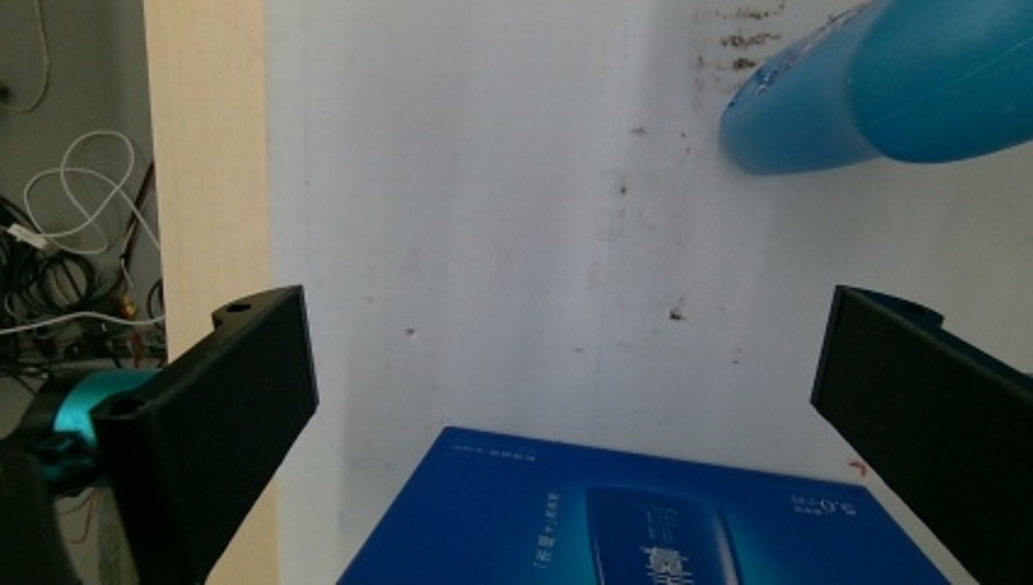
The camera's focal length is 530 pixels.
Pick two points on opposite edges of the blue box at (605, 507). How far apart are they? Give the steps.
Actual size ~ 25.3 cm
Edges: (391, 507), (880, 507)
Apparent size = 880 - 391 = 489 px
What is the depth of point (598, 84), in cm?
28.0
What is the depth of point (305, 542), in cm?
35.8
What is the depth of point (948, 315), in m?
0.277
